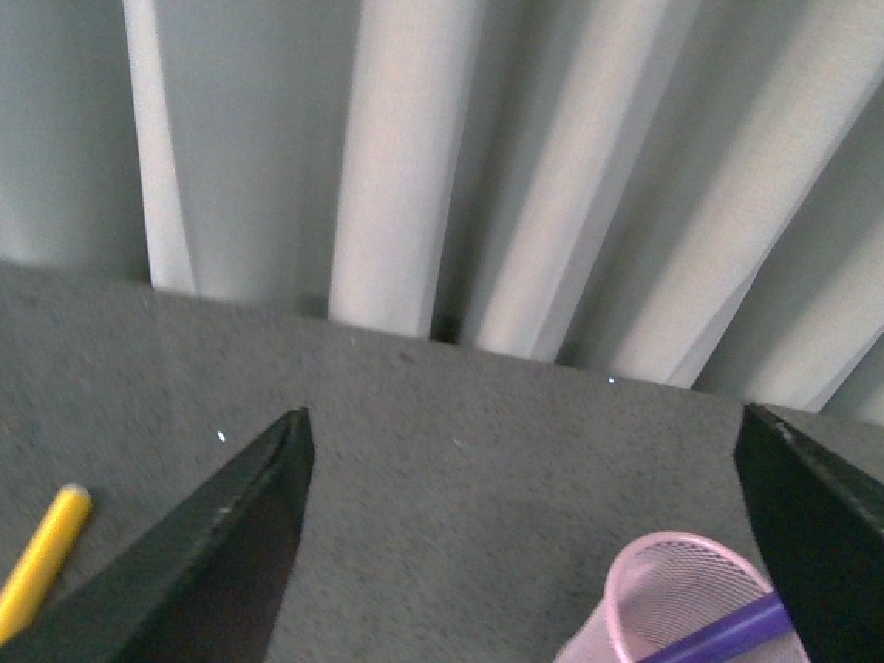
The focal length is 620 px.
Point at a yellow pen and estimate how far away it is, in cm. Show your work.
Position in the image: (37, 578)
Edges: (14, 568), (50, 589)
Apparent span = √((50 − 14)² + (589 − 568)²) = 42 px
True span ≈ 2.0 cm
Distance = focal length × true span ÷ apparent span = 620 × 2.0 ÷ 42 = 29.5 cm
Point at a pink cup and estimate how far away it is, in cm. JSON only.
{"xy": [669, 600], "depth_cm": 29.9}
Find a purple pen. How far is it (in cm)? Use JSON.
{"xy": [725, 634], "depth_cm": 26.8}
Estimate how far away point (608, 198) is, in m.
0.432
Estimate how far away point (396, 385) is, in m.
0.475
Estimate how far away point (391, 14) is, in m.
0.363
